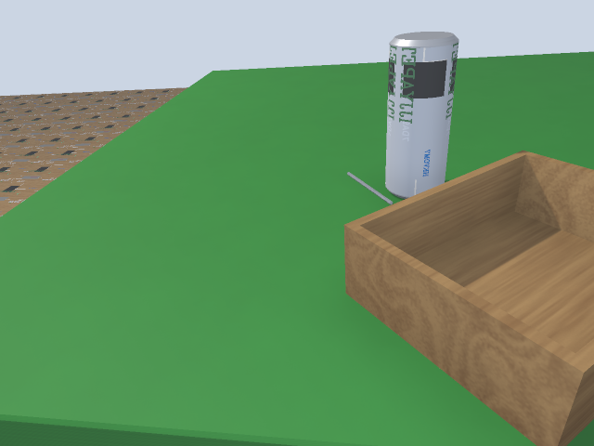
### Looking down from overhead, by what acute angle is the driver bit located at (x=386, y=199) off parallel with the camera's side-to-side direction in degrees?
67

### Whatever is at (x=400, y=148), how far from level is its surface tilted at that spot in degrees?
90

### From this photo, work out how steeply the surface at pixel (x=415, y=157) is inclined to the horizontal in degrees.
90

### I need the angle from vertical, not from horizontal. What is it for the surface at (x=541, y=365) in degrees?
0

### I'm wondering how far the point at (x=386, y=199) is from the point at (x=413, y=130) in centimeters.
6.6

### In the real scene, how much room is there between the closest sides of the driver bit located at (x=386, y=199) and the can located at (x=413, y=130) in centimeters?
0.8

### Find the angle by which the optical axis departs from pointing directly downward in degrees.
60

